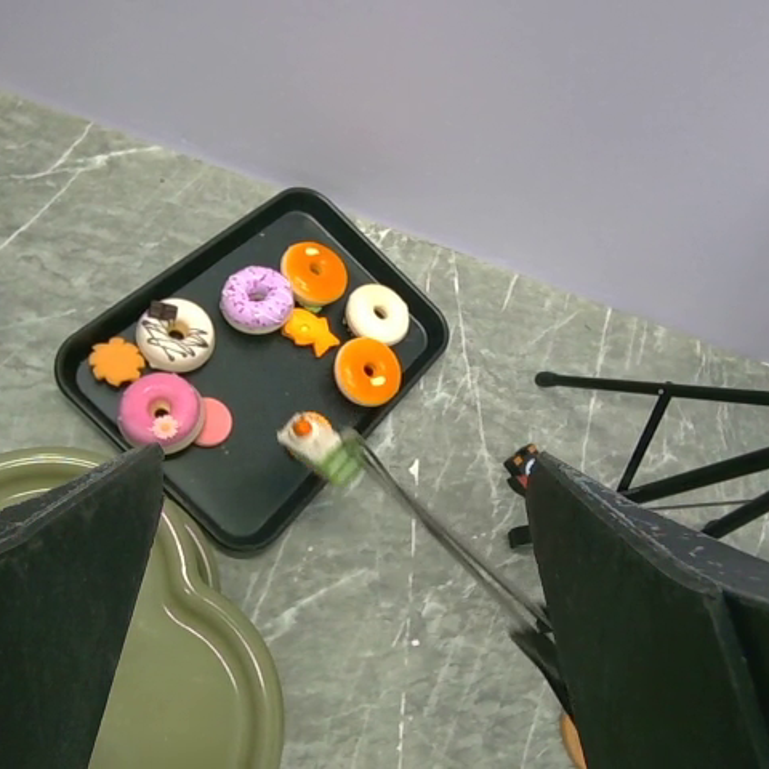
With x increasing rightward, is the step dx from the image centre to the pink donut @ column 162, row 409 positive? no
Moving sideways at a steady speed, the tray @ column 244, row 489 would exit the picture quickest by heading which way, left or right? left
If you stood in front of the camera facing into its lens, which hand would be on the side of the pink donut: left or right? right
